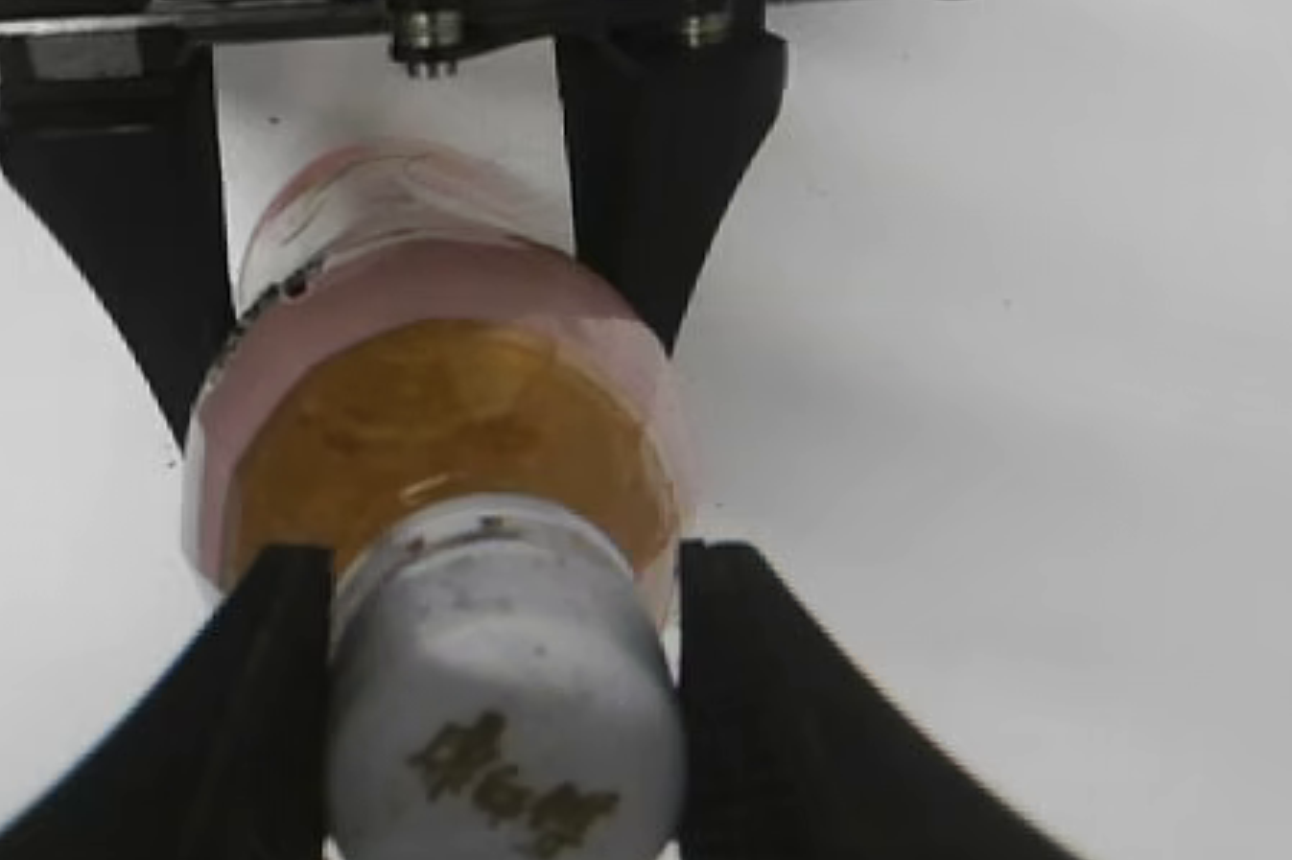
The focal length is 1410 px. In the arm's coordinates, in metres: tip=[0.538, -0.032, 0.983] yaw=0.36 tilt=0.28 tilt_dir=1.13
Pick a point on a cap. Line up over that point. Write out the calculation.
Cap: pixel (510, 760)
Going straight down, the gripper lands at: (511, 654)
Offset right in the image ≈ -0.004 m
Offset up in the image ≈ 0.000 m
Image right, in the arm's axes = (cos(yaw), sin(yaw)) = (cos(0.36), sin(0.36)) = (0.936, 0.352)
Image up, in the arm's axes = (-sin(yaw), cos(yaw)) = (-0.352, 0.936)
Move = offset right × image right + offset up × image up = -0.004 × (0.936, 0.352) + 0.000 × (-0.352, 0.936) = (-0.004, -0.001) m
New position = tip + move = (0.538, -0.032) + (-0.004, -0.001) = (0.534, -0.033) m
Length of the move = √((-0.004)² + (-0.001)²) = 0.004 m
Lined up to begin with (within 0.02 m)? 0.004 < 0.02, so yes
